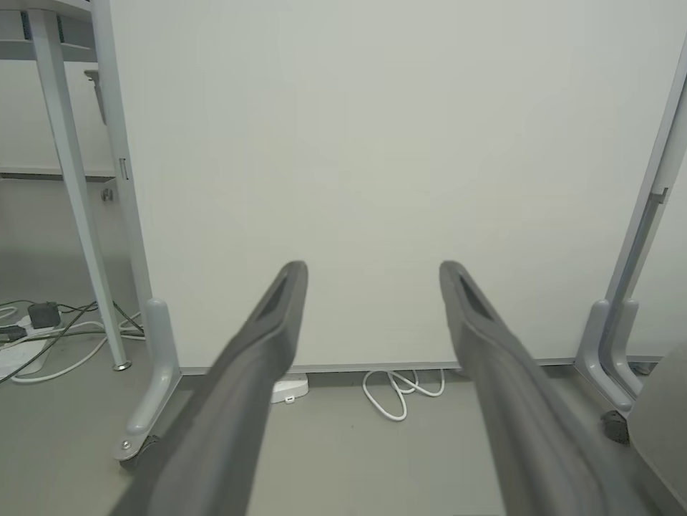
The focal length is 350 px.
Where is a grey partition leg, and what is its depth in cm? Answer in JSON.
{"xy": [159, 335], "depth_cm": 68.9}
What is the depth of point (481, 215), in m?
0.685
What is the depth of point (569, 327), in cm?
81.2
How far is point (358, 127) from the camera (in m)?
0.602
